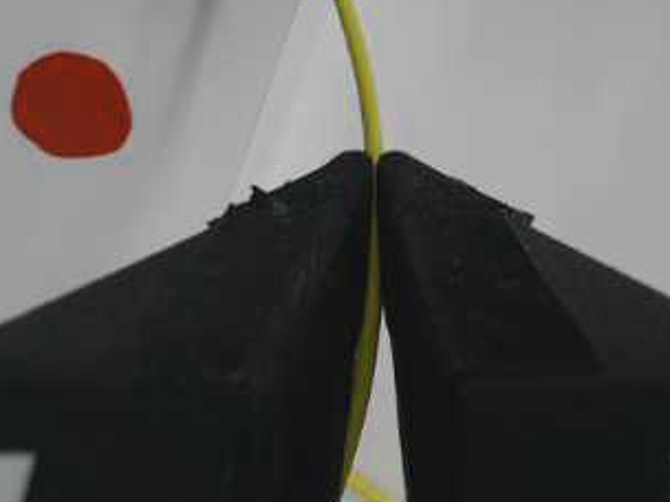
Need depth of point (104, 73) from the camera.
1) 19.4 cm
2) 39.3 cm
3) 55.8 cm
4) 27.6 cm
1) 19.4 cm
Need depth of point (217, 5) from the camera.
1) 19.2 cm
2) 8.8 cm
1) 19.2 cm
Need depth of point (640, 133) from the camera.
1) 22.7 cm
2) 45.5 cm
1) 22.7 cm
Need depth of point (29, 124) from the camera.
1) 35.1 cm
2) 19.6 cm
2) 19.6 cm
